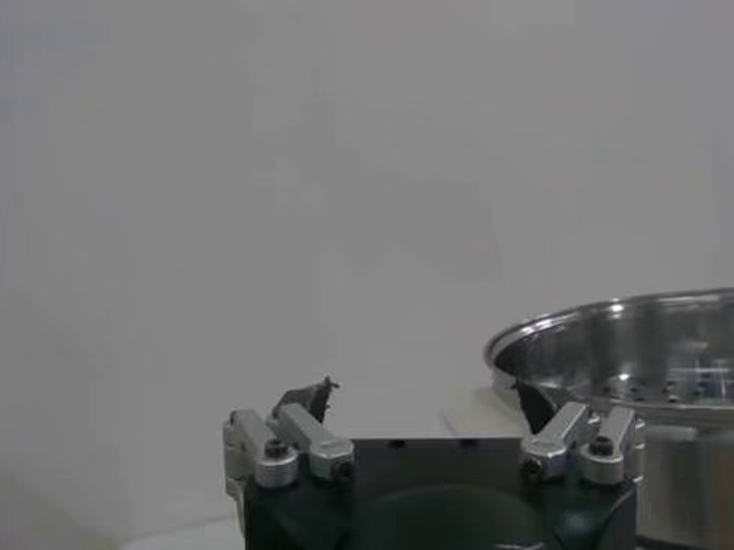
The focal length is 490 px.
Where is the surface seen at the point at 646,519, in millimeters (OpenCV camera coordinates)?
(134, 117, 224)

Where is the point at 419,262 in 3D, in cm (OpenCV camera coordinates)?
(6.9, -1.6, 63.5)

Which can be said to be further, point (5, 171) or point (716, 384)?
point (5, 171)

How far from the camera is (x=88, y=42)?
0.584 meters

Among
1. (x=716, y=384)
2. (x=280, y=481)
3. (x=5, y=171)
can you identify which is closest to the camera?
(x=280, y=481)

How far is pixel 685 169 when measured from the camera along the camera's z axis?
2.113 ft

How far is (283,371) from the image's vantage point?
63.6 centimetres

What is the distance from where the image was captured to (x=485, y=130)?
62.3 cm

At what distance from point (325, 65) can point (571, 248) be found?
39.7 cm

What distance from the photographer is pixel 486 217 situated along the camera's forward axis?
63.5 cm

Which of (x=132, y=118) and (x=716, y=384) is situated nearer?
(x=716, y=384)

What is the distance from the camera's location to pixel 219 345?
627 millimetres

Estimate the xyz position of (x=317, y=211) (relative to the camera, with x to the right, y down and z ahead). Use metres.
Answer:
(-0.060, -0.079, 0.620)

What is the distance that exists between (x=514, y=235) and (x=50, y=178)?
571 millimetres

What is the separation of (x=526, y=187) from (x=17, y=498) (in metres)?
0.753

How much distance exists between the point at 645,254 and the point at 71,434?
0.784 m

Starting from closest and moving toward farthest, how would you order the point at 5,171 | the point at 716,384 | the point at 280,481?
the point at 280,481
the point at 716,384
the point at 5,171

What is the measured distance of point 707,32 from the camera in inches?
23.79

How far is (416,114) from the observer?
615mm

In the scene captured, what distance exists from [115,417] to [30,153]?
1.082 feet

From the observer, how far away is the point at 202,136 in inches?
23.73

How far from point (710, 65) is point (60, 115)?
0.816 m

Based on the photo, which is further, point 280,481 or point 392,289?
point 392,289
